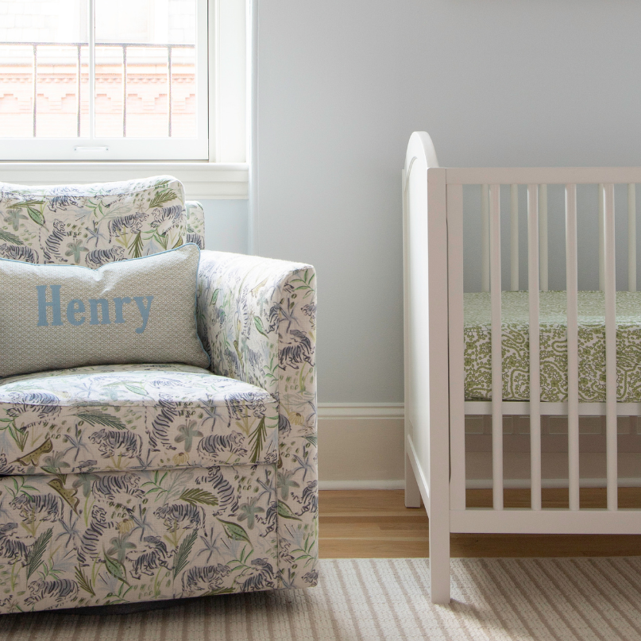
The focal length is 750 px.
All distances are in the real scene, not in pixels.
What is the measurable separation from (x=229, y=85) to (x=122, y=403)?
1352mm

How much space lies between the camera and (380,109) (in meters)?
2.12

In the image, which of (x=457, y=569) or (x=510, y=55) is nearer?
(x=457, y=569)

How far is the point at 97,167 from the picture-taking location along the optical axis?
2.19m

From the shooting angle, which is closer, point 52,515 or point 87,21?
point 52,515

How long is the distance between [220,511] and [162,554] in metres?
0.12

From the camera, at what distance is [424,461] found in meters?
1.61

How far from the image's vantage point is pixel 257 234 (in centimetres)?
214

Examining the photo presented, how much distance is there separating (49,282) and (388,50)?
3.84 feet

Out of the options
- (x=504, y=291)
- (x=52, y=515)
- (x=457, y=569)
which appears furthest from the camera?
(x=504, y=291)

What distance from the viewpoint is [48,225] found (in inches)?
68.6

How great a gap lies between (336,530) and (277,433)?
59 cm

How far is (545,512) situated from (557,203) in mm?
1051

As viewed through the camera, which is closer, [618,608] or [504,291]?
[618,608]

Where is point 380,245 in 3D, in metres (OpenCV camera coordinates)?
(0.17, -0.22, 2.15)

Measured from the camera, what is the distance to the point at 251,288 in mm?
1442

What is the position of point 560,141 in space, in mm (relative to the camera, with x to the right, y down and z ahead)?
(690, -515, 2161)

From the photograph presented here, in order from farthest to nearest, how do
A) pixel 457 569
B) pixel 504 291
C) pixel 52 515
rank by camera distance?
pixel 504 291
pixel 457 569
pixel 52 515

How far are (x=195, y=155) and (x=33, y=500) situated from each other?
1372 mm

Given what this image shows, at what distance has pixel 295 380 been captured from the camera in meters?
1.34

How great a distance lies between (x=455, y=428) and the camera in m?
1.43

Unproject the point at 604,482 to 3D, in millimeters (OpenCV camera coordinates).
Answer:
(706, 403, 1903)

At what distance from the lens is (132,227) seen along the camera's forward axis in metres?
1.78
